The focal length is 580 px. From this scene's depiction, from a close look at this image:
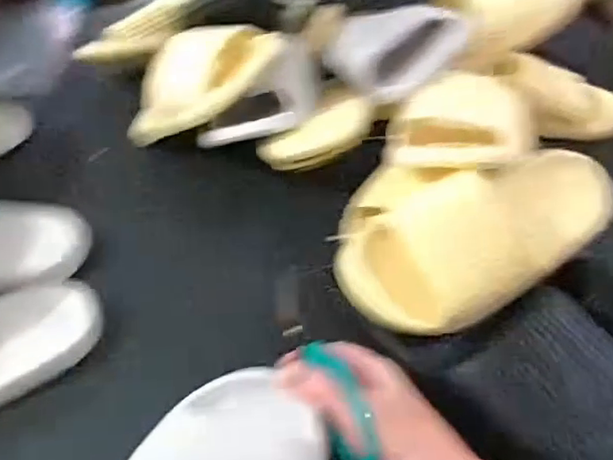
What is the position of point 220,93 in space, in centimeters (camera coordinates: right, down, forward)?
(-8.6, -13.5, 57.4)

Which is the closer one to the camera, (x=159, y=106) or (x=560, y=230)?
(x=560, y=230)

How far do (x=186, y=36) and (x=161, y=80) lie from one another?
51 millimetres

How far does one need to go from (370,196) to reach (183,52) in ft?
0.773

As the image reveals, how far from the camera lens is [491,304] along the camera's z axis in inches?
17.34

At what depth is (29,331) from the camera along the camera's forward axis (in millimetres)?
473

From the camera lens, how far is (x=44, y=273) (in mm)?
539

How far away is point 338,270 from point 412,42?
266 mm

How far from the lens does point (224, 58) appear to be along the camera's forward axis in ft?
1.868

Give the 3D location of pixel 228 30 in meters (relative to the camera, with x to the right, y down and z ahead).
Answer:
(-0.076, -0.195, 0.566)

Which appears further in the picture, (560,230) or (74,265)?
(74,265)

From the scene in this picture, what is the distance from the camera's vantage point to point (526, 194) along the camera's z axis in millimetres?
482

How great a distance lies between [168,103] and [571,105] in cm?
44.6

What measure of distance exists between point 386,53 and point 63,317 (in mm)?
391

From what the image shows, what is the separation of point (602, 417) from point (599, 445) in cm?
1.8

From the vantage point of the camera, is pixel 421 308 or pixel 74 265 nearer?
pixel 421 308

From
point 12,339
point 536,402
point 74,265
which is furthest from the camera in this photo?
point 74,265

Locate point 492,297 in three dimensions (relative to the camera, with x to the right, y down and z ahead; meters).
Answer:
(0.137, 0.050, 0.441)

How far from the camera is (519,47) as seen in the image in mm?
678

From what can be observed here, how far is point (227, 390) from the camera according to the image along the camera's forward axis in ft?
1.224

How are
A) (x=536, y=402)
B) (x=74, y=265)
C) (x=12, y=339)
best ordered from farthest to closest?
(x=74, y=265)
(x=12, y=339)
(x=536, y=402)

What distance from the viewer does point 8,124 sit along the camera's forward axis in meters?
0.664

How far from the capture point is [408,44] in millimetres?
584
